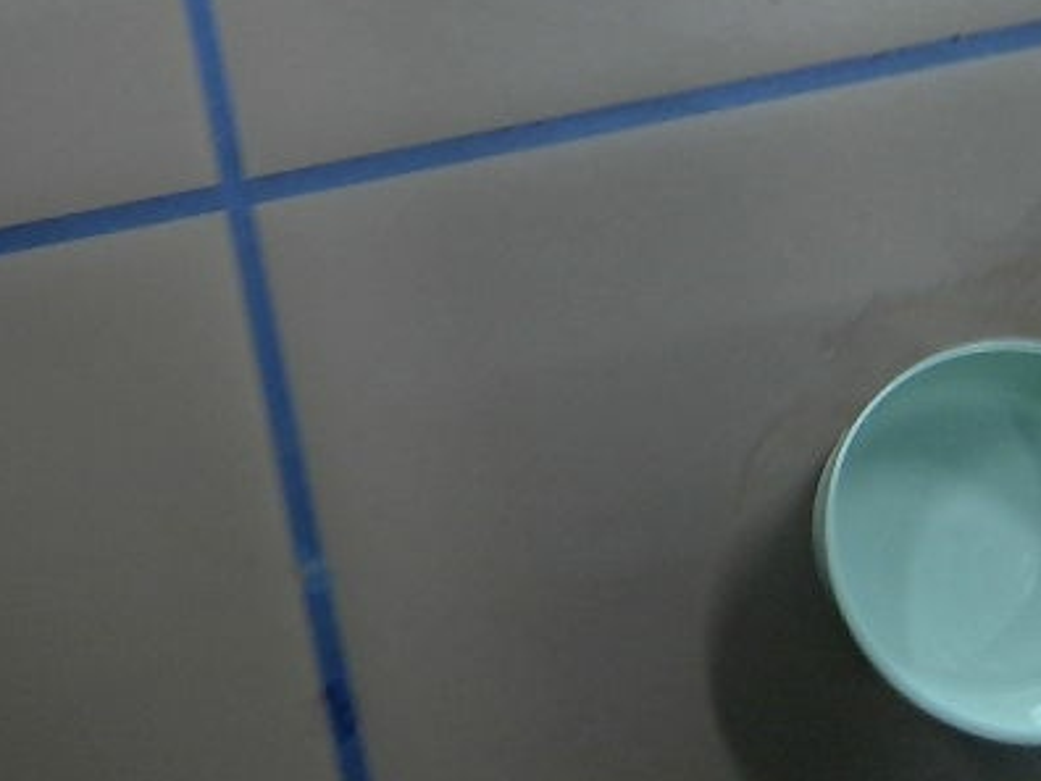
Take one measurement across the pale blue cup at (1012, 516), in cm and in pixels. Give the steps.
Actual span ≈ 12.2 cm
Edges: (1012, 340), (1012, 742)
Apparent span = 742 − 340 = 402 px
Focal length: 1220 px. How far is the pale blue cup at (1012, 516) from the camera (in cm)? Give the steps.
Depth = focal length × actual span ÷ apparent span = 1220 × 12.2 ÷ 402 = 37.0 cm
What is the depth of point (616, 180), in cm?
43.2
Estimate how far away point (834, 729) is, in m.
0.402
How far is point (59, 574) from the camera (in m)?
0.410
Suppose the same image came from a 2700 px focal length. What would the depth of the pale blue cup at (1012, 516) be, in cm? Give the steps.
Depth = focal length × actual span ÷ apparent span = 2700 × 12.2 ÷ 402 = 81.9 cm
